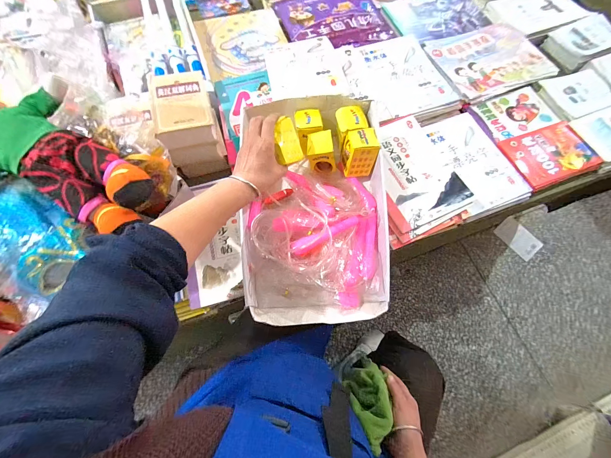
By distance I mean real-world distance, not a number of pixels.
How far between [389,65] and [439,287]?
835 millimetres

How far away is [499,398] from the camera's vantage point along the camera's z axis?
935 millimetres

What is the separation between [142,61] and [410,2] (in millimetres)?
834

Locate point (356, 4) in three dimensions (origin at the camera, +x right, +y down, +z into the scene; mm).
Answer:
(156, -693, 819)

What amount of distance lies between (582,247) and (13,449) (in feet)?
5.46

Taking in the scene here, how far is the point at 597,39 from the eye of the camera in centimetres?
76.2

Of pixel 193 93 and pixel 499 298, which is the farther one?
pixel 499 298

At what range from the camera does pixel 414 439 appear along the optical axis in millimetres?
420

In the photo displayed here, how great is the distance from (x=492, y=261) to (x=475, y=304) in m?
0.21

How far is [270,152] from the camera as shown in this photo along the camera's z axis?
1.381 feet

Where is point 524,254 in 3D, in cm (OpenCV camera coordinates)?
(92.4, 10.7, 112.1)

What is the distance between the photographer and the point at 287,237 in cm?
47.7

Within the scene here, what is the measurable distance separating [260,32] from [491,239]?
1.19 metres

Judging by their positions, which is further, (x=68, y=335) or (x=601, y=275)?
(x=601, y=275)

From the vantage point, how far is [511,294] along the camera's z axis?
3.493 ft

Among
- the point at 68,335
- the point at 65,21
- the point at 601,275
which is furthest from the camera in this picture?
the point at 601,275

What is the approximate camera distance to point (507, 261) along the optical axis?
111.4 centimetres

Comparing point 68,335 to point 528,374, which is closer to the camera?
point 68,335

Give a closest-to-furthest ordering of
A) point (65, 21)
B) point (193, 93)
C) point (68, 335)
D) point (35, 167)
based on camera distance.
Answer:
point (68, 335), point (35, 167), point (193, 93), point (65, 21)

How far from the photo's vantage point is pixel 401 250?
44.27 inches

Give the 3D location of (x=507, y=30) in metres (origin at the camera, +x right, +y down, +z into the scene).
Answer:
(0.602, -0.591, 0.790)

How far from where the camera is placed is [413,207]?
551 millimetres

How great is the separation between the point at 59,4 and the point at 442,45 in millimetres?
1128
